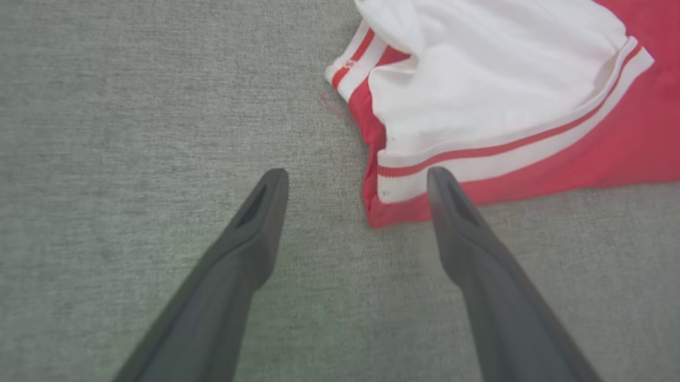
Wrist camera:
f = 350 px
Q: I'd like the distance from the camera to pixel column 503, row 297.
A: It's roughly 6.6 cm from the lens.
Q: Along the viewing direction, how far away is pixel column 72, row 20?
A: The camera is 14.5 cm from pixel column 72, row 20.
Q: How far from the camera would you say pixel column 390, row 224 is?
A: Close to 13.5 cm.
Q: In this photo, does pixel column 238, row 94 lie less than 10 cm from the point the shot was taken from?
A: no
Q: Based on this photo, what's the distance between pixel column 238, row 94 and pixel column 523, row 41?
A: Around 12.9 cm.
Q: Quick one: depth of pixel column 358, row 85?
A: Its depth is about 14.2 cm.
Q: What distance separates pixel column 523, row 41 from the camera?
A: 15.0 cm.
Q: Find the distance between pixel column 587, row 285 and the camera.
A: 14.5 cm or so.
